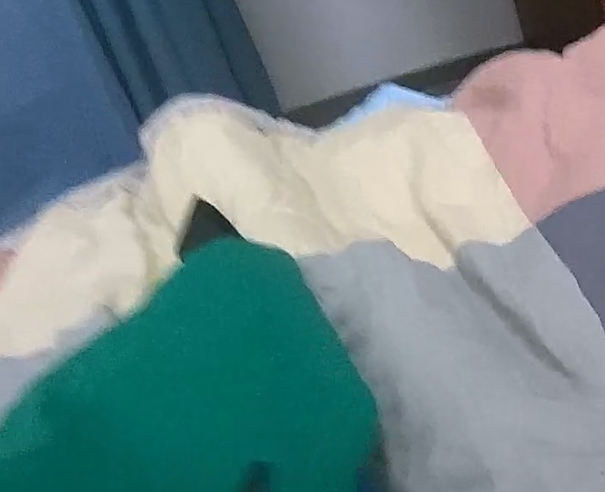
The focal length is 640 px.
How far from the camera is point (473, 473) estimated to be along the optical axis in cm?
18.4

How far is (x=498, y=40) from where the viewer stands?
224.1cm

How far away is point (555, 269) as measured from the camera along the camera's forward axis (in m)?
0.26

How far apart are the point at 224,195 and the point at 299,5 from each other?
1.99 m

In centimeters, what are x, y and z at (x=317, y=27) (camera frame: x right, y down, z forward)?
(5.2, -79.0, 220.0)

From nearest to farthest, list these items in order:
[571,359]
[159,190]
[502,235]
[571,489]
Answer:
1. [571,489]
2. [571,359]
3. [502,235]
4. [159,190]

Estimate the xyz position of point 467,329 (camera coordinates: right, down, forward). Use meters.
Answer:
(0.064, 0.031, 0.241)

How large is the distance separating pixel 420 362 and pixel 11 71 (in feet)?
4.06

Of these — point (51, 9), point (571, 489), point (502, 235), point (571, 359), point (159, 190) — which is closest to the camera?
point (571, 489)

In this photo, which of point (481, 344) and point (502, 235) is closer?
point (481, 344)

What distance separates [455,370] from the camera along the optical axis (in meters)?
0.22

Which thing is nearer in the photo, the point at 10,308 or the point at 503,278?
the point at 503,278

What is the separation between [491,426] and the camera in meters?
0.20

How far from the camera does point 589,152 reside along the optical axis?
0.32 metres

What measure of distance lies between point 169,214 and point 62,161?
101.4 centimetres

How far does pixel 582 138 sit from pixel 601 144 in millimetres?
13

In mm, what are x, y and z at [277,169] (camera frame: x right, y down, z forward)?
(-15, -45, 367)

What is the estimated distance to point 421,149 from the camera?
370 mm

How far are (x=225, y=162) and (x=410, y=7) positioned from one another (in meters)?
2.03

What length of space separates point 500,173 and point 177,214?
19.1 centimetres

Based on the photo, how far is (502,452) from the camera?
18.6 centimetres

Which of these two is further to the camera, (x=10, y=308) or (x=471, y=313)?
(x=10, y=308)

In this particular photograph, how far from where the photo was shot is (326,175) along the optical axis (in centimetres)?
37.9
